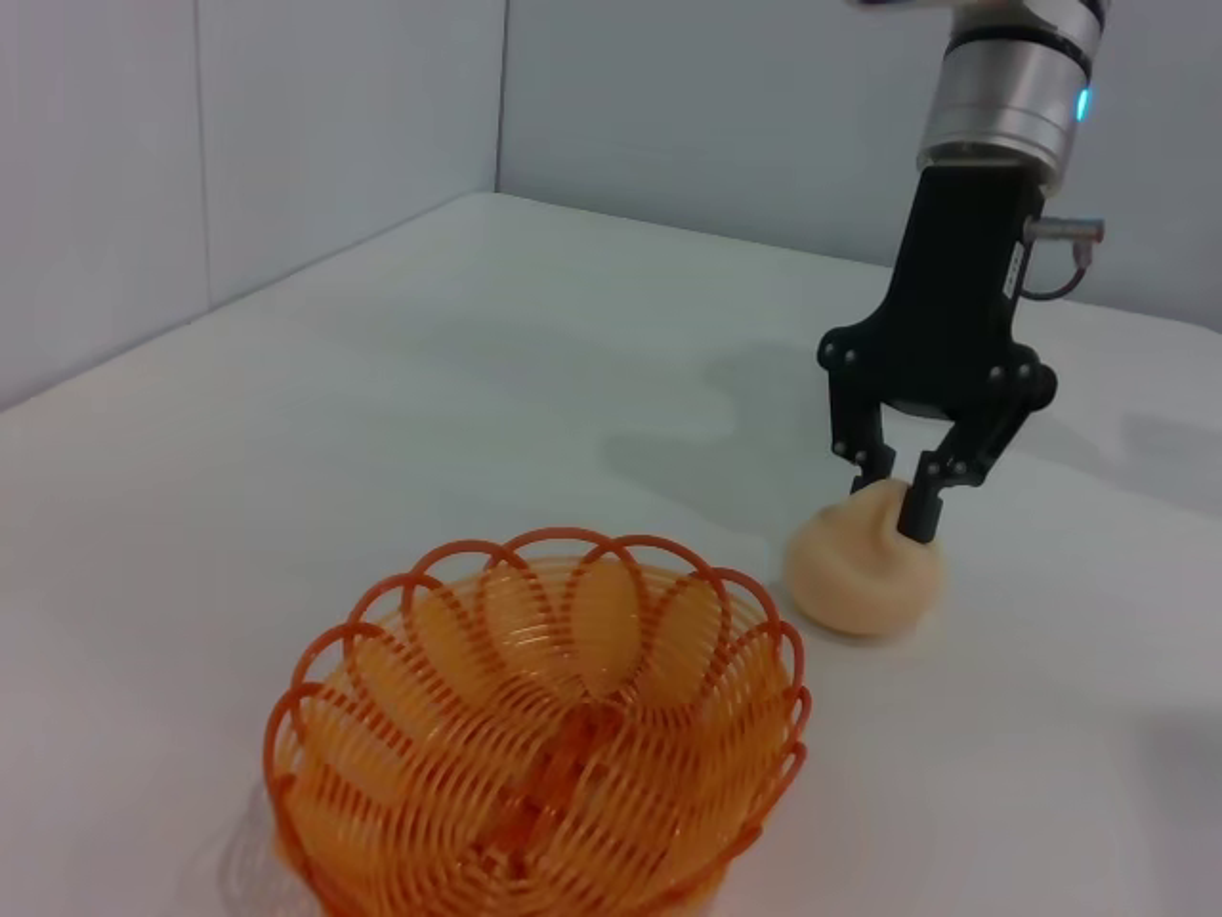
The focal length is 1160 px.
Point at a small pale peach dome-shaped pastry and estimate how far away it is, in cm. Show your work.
Pixel: (867, 564)
Edge pixels: (832, 504), (897, 634)
Size in the image = √((897 − 832)² + (634 − 504)²) = 145 px
Real size ≈ 5.5 cm
Distance from the camera = focal length × real size / size in the image = 1160 × 5.5 / 145 = 44.0 cm
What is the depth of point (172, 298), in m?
0.63
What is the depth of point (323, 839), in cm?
32.7
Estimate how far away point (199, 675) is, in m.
0.39
